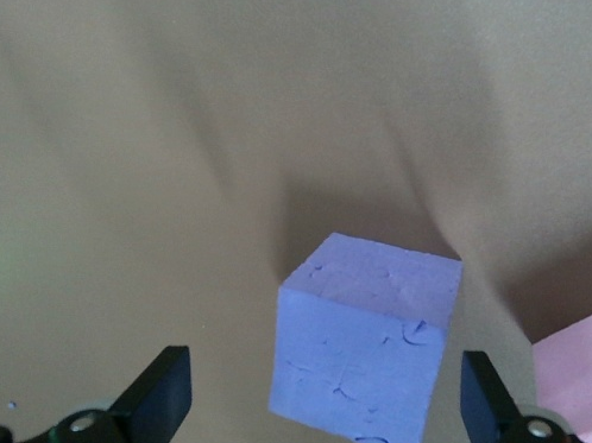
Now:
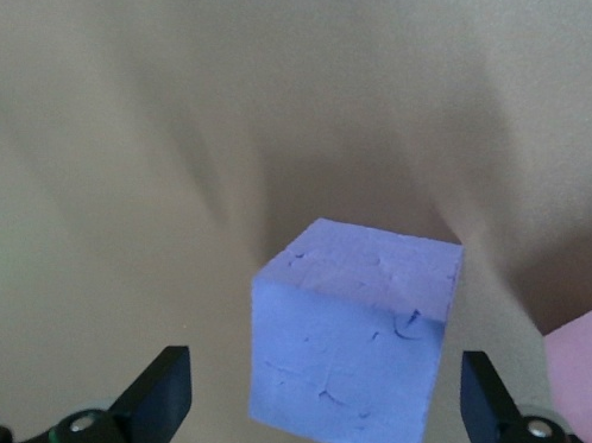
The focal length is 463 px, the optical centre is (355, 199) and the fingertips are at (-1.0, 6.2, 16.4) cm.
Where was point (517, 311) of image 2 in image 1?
[509, 322]
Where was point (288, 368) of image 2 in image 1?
[307, 367]
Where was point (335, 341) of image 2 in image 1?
[350, 344]
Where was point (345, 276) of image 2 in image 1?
[359, 287]
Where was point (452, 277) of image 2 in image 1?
[453, 290]
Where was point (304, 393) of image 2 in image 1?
[320, 390]
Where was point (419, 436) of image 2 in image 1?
[420, 430]
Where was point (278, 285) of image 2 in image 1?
[301, 294]
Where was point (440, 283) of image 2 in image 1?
[443, 295]
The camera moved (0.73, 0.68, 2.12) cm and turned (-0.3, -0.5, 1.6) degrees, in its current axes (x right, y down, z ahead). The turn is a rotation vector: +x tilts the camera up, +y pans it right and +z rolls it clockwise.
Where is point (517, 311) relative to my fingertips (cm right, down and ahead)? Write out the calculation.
Match in image 1: (509, 322)
Lens distortion: small
With the camera's turn undone = (509, 322) rotated by (0.3, 0.5, -1.6) degrees = (517, 315)
Disparity in y = 315 − 311 = 4 px, too small to triangulate
Depth by eye ≈ 18.7 cm
Right of the camera = (x − centre x) × depth / focal length = (517 − 355) × 18.7 / 463 = 6.5 cm
Down from the camera = (y − centre y) × depth / focal length = (311 − 199) × 18.7 / 463 = 4.5 cm
From the fingertips = (right, down, depth) − fingertips = (6.5, 4.5, 18.7) − (-1.0, 6.2, 16.4) = (7.5, -1.7, 2.3) cm
Is that point where the fingertips would close? no
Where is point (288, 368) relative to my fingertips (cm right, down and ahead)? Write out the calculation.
Match in image 1: (307, 367)
Lens distortion: small
With the camera's turn undone = (307, 367) rotated by (0.3, 0.5, -1.6) degrees = (316, 365)
Disparity in x = 316 − 288 = 28 px
Pixels from centre = 316 − 355 = -39 px
Depth = (focal length × move right − pixels from centre × move ahead) / disparity = (463 × 0.73 − (-39) × 2.12) / 28 = (337.99 − (-82.68)) / 28 = 420.67 / 28 = 15.0 cm
Right of the camera = (x − centre x) × depth / focal length = (288 − 355) × 15.0 / 463 = -2.2 cm
Down from the camera = (y − centre y) × depth / focal length = (368 − 199) × 15.0 / 463 = 5.5 cm
From the fingertips = (right, down, depth) − fingertips = (-2.2, 5.5, 15.0) − (-1.0, 6.2, 16.4) = (-1.2, -0.7, -1.4) cm
Is that point where the fingertips would close? yes
